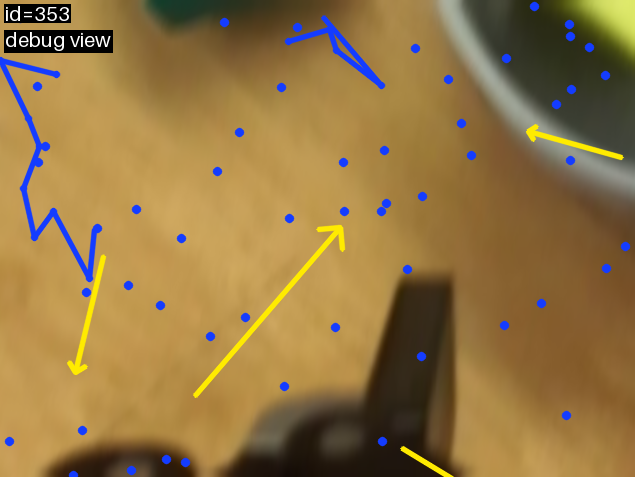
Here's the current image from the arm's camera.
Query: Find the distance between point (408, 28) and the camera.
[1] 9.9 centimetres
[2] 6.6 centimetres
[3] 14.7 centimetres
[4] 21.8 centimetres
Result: [4]
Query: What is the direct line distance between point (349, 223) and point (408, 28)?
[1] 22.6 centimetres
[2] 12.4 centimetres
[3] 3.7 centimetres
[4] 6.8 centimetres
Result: [3]
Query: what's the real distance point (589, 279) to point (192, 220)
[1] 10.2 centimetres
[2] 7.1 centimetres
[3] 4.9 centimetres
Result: [2]
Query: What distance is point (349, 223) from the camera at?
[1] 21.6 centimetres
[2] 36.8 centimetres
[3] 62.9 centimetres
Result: [1]
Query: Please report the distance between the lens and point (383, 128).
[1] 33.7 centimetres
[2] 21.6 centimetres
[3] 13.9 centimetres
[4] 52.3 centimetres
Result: [2]
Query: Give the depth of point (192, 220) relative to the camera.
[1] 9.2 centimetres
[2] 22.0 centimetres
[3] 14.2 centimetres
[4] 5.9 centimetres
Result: [2]
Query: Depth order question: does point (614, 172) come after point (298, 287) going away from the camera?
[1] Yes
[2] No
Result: [2]
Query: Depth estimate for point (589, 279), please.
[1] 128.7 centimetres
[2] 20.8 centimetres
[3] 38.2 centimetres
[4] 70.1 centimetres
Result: [2]
